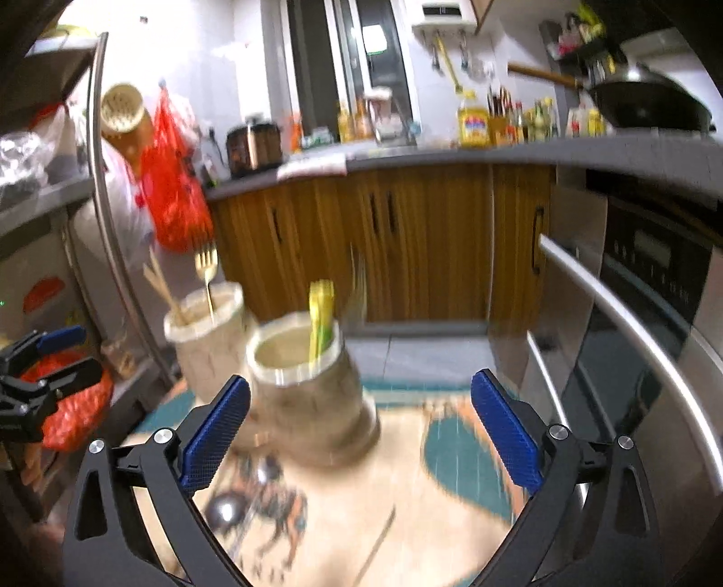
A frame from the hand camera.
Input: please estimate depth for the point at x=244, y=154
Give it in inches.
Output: Around 40 in
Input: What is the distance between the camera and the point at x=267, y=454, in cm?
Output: Around 24 cm
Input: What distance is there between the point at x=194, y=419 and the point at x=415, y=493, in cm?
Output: Around 20 cm
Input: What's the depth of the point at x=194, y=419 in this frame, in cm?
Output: Around 7 cm
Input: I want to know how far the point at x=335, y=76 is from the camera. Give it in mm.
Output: Around 1299 mm
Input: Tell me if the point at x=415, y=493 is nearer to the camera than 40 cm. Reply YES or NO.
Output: YES
